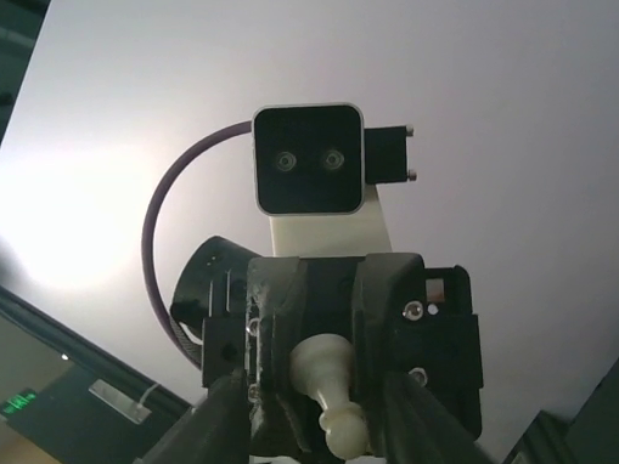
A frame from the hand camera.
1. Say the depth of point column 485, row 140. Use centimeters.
About 64.6 cm
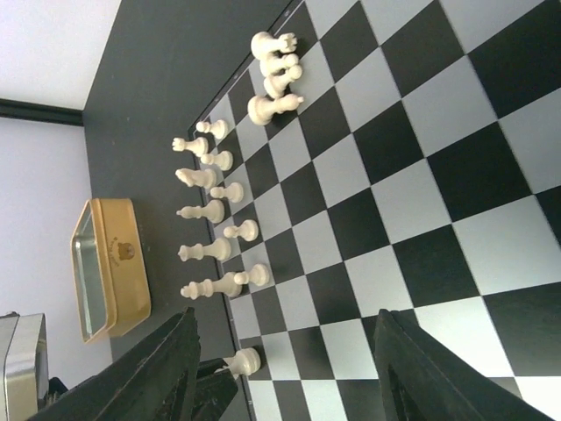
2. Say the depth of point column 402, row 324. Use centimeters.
About 7.9 cm
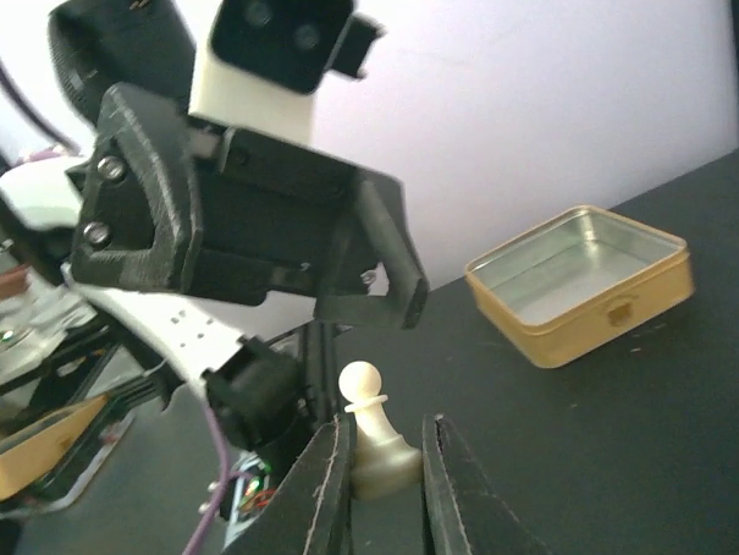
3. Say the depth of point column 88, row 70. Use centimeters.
About 21.0 cm
